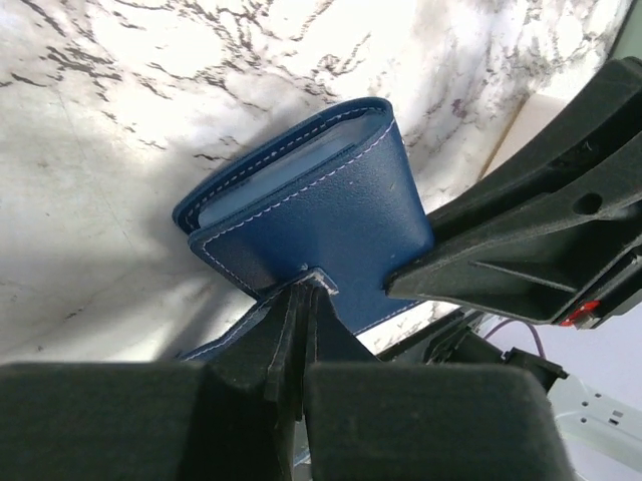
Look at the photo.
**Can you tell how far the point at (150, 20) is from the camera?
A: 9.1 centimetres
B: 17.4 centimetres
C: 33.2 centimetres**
A

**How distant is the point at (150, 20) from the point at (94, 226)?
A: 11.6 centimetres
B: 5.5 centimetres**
B

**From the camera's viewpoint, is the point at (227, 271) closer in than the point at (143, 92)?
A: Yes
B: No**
B

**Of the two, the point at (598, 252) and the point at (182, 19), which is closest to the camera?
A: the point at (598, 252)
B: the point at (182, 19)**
B

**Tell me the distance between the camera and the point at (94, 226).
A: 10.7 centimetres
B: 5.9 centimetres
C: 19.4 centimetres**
A

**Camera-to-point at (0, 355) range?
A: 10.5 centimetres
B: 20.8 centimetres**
A

